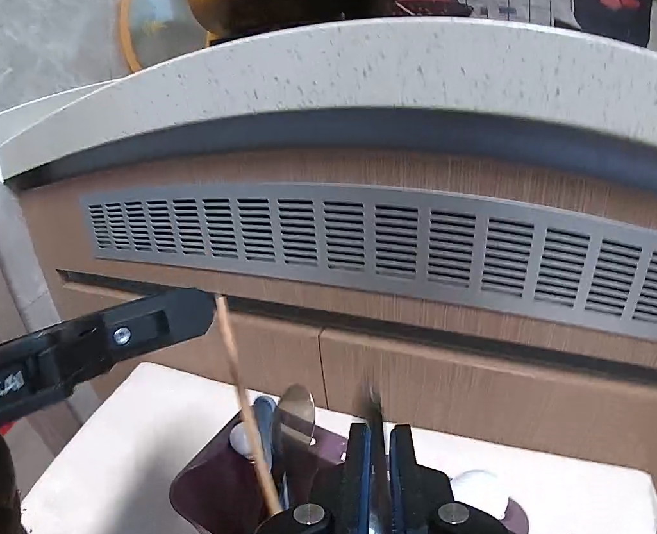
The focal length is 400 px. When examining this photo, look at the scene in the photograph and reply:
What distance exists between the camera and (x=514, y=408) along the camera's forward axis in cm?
28.2

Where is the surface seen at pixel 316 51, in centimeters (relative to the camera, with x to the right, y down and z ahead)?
(-1.1, -12.8, 20.8)

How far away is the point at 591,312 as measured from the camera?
8.75 inches

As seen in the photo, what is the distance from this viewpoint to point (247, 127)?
27.7cm

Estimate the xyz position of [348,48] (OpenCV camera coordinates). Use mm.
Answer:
(7, -125, 200)

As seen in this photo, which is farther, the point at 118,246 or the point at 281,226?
the point at 118,246

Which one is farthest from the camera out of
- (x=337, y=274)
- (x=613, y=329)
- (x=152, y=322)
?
(x=337, y=274)

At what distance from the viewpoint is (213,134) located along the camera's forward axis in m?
0.29

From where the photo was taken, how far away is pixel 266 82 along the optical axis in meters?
0.23

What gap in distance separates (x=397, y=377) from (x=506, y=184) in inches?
7.28

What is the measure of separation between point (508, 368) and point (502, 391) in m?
0.02

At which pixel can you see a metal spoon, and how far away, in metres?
(296, 412), 0.196 metres

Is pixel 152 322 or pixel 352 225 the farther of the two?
pixel 352 225

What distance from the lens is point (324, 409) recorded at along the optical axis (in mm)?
373

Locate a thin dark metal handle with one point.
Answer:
(374,405)

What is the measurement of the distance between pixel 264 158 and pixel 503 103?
16.9 centimetres

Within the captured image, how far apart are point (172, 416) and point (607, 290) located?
0.42 m

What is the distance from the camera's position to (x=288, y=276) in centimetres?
31.8

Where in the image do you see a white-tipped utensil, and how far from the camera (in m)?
[240, 438], 0.220 m

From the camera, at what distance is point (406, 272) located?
0.896ft
